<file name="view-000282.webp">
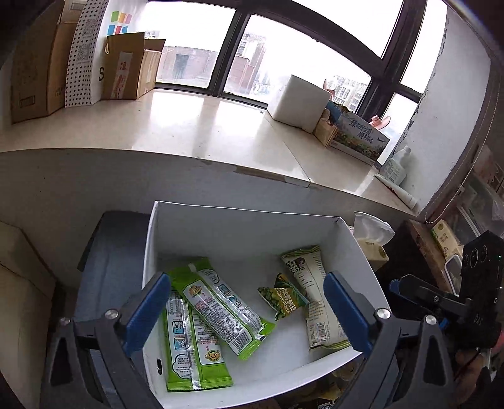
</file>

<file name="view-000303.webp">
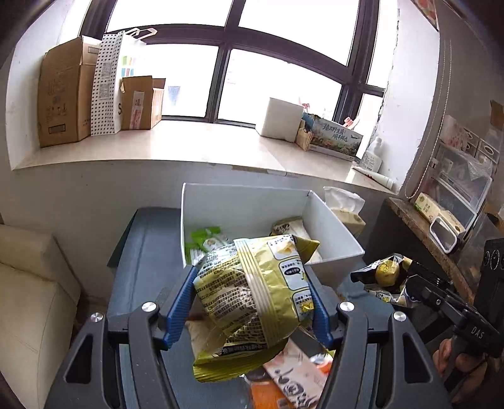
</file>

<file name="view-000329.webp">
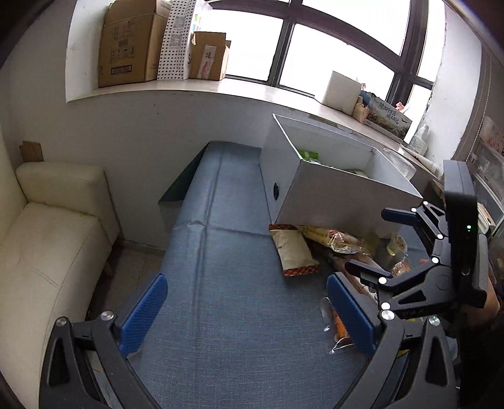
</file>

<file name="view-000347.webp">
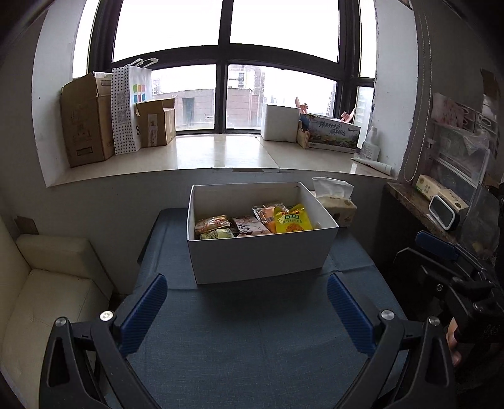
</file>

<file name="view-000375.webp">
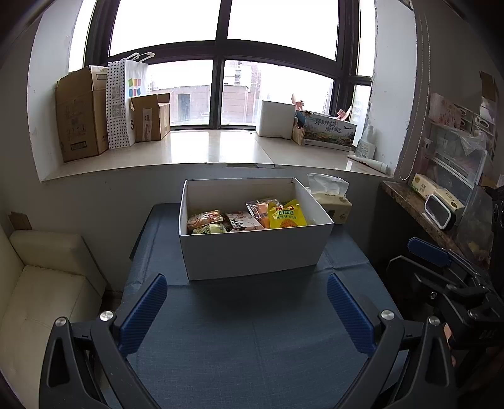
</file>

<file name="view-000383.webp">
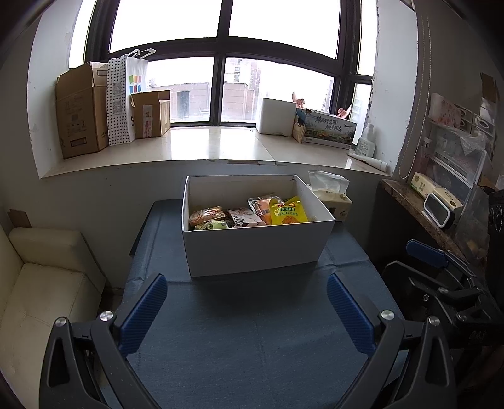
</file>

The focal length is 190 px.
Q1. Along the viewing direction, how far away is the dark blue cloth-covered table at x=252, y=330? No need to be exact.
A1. 29 centimetres.

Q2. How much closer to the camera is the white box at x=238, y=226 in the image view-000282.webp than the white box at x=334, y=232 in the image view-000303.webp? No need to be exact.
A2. 11 centimetres.

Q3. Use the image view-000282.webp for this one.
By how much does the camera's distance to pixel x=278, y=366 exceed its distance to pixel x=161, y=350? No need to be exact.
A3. 4 centimetres.

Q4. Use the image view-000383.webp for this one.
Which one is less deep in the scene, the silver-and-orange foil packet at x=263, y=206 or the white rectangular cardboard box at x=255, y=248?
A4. The white rectangular cardboard box.

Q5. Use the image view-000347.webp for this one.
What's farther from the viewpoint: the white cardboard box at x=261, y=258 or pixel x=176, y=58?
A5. Pixel x=176, y=58.

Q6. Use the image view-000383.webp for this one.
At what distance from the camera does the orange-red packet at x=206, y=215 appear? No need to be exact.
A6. 40 centimetres.

